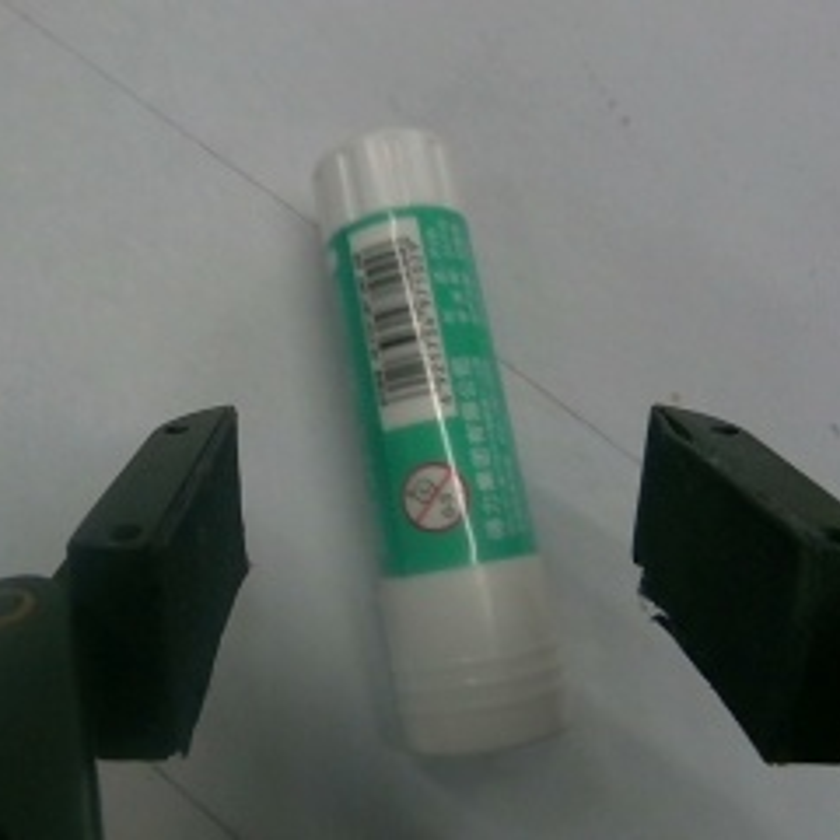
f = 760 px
Give the depth of the glue stick relative to the camera.
~4.5 inches.
How wide do my fingers need to spread to hold the glue stick?
~0.9 inches.
Please tell me how long the glue stick is.
~3.9 inches.
